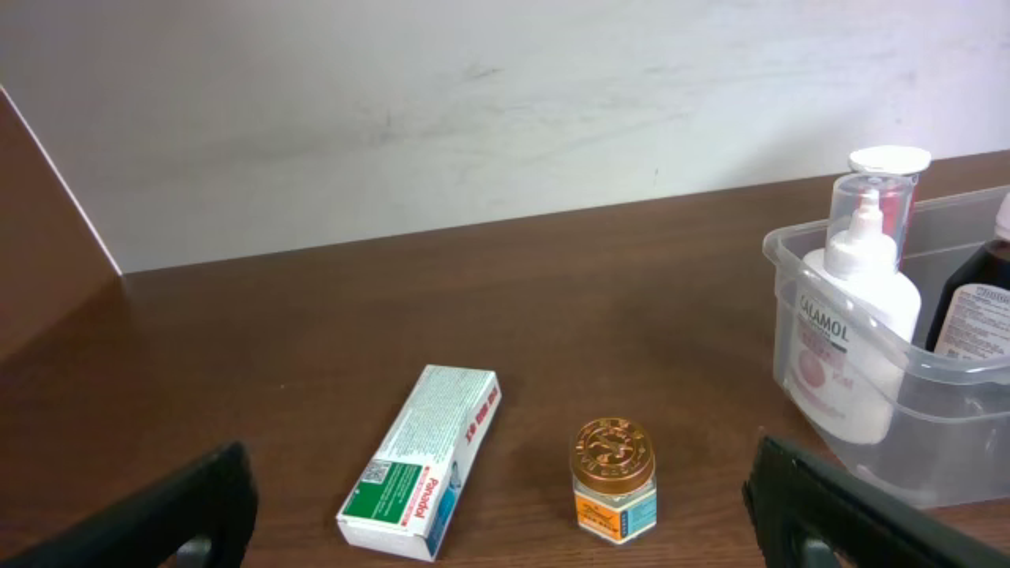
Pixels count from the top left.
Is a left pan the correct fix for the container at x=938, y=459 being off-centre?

no

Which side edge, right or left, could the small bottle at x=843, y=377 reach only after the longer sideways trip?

left

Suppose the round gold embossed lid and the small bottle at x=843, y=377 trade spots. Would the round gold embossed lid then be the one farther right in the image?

yes

